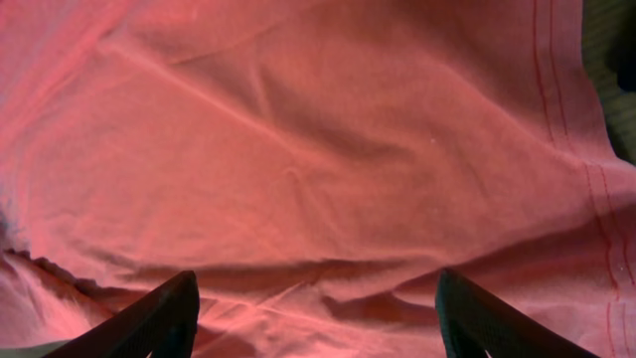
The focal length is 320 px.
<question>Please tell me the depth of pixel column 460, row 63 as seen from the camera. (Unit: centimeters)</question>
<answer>16.7 centimeters</answer>
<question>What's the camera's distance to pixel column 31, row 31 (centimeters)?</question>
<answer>28.8 centimeters</answer>
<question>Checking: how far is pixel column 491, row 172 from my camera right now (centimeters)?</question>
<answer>17.4 centimeters</answer>
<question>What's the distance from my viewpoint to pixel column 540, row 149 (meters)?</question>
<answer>0.162 meters</answer>
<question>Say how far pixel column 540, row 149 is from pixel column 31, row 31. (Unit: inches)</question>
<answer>16.1 inches</answer>
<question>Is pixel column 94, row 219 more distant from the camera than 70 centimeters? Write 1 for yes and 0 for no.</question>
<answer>0</answer>
